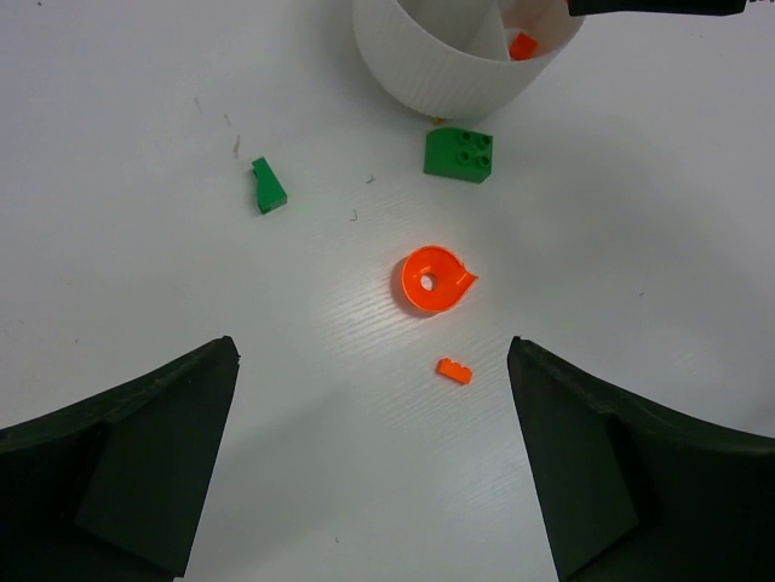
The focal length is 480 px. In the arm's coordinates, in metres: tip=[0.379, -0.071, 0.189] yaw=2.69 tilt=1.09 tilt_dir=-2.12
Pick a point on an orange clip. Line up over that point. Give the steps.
Orange clip: at (431, 263)
Going straight down, the gripper lands at: (328, 374)
Offset right in the image ~ 0.071 m
Offset up in the image ~ 0.078 m
Image right, in the arm's axes = (cos(yaw), sin(yaw)) = (cos(2.69), sin(2.69)) = (-0.900, 0.436)
Image up, in the arm's axes = (-sin(yaw), cos(yaw)) = (-0.436, -0.900)
Move = offset right * image right + offset up * image up = 0.071 * (-0.900, 0.436) + 0.078 * (-0.436, -0.900) = (-0.098, -0.039) m
Target = tip + move = (0.379, -0.071) + (-0.098, -0.039) = (0.281, -0.110) m
Distance to move = sqrt((-0.098)**2 + (-0.039)**2) = 0.105 m
Lined up already (within 0.02 m)? 0.105 >= 0.02, so no
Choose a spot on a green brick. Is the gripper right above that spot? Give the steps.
Green brick: at (458, 154)
Going straight down, the gripper lands at: (328, 374)
Offset right in the image ~ 0.090 m
Offset up in the image ~ 0.159 m
Image right, in the arm's axes = (cos(yaw), sin(yaw)) = (cos(2.69), sin(2.69)) = (-0.900, 0.436)
Image up, in the arm's axes = (-sin(yaw), cos(yaw)) = (-0.436, -0.900)
Move = offset right * image right + offset up * image up = 0.090 * (-0.900, 0.436) + 0.159 * (-0.436, -0.900) = (-0.150, -0.104) m
Target = tip + move = (0.379, -0.071) + (-0.150, -0.104) = (0.229, -0.175) m
Distance to move = sqrt((-0.150)**2 + (-0.104)**2) = 0.183 m
Lined up (within 0.02 m)? 0.183 >= 0.02, so no
